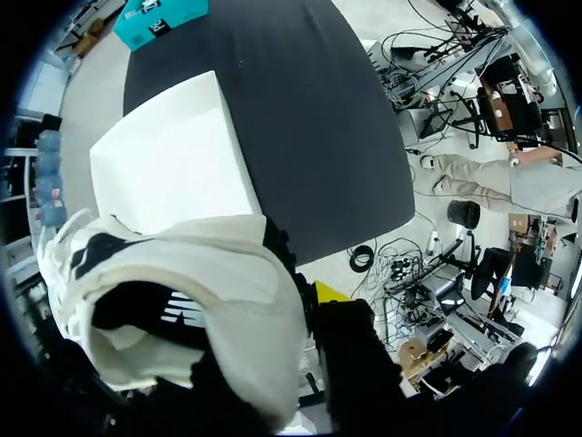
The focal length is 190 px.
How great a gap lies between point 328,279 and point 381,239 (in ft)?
1.59

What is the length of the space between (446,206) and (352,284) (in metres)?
1.16

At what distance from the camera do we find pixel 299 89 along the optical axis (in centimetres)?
37.4

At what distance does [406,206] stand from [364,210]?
0.454 ft

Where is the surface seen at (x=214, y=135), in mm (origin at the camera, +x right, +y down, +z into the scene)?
(-116, -114, 241)

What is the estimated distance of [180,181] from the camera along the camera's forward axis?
24.3cm

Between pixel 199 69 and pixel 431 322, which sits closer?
pixel 199 69

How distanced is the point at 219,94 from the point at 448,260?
197.1 cm

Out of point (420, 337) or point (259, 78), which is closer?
point (259, 78)

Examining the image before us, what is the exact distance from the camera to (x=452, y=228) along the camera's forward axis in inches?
56.02

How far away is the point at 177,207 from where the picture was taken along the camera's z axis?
24.8 centimetres

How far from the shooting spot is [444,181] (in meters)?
1.28

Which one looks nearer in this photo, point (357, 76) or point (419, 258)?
point (357, 76)

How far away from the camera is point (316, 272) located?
1.28 metres

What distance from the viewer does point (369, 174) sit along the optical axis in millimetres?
426

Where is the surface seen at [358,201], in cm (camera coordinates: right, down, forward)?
(14.9, -3.1, 43.2)

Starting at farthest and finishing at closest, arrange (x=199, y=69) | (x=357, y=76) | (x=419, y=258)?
(x=419, y=258) > (x=357, y=76) > (x=199, y=69)

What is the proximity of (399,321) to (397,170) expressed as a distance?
62.39 inches

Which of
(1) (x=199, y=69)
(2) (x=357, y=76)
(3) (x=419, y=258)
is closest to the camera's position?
(1) (x=199, y=69)

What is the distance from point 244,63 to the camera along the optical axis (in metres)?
0.34

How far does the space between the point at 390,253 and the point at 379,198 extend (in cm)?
111.4

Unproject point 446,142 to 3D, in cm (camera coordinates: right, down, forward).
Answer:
(143.1, -67.9, 128.6)

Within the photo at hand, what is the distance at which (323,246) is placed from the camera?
436 millimetres
